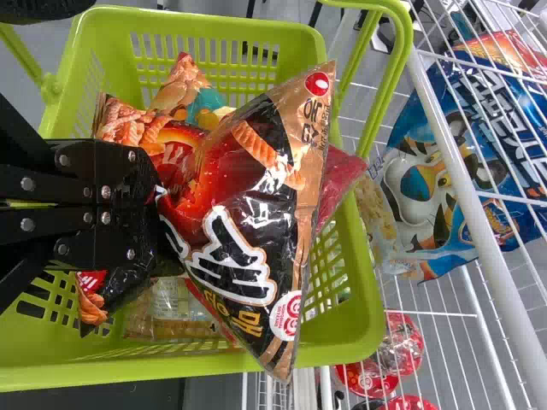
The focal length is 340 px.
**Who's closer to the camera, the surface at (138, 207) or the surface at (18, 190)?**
surface at (18, 190)

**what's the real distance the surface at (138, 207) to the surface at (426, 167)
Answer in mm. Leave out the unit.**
386

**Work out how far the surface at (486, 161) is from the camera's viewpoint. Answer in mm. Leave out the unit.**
377

